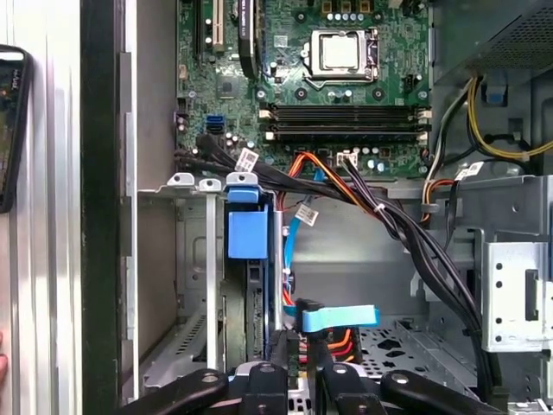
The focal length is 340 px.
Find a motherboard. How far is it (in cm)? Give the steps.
Location: (281, 78)
Opposite edges: (177, 89), (429, 89)
Span in pixels = 429 - 177 = 252 px
Physical span: about 24.5 cm
Distance = focal length * physical span / span in pixels = 340 * 24.5 / 252 = 33.1 cm
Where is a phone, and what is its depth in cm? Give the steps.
Location: (15, 60)
Opposite edges: (15, 47), (15, 188)
Span in pixels = 188 - 47 = 141 px
Physical span: about 13.9 cm
Distance = focal length * physical span / span in pixels = 340 * 13.9 / 141 = 33.5 cm
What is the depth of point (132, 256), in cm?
18.0
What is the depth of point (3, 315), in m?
0.349
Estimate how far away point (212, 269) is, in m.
0.194
